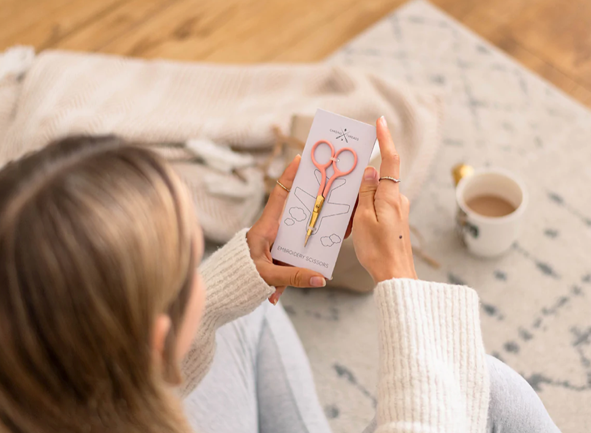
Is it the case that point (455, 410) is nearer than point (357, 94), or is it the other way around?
point (455, 410)

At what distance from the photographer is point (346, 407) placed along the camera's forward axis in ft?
3.15

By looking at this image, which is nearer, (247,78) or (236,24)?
(247,78)

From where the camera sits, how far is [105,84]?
117 centimetres

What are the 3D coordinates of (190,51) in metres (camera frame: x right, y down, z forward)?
(-0.30, -0.46, 1.48)

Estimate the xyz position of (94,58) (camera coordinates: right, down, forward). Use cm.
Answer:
(-47, -37, 123)

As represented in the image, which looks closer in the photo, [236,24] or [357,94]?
[357,94]

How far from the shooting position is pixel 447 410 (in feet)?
1.78

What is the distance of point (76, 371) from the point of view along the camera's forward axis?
0.41 meters

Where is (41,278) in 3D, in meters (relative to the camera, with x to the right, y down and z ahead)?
(-0.18, 0.05, 0.38)

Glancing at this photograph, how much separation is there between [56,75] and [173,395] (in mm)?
900

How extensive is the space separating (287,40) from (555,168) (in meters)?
0.78

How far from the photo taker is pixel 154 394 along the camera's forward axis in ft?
1.54

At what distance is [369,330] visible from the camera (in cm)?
102

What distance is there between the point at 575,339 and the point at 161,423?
807mm

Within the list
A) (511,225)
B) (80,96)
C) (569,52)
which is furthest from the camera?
(569,52)

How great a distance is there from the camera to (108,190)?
41 cm

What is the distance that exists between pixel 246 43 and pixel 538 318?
40.5 inches

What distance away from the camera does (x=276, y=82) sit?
1217 millimetres

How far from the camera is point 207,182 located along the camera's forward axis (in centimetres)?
105

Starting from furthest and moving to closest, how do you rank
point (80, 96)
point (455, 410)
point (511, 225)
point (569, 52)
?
1. point (569, 52)
2. point (80, 96)
3. point (511, 225)
4. point (455, 410)

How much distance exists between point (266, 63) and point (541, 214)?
2.62 ft

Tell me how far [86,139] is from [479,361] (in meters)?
0.46
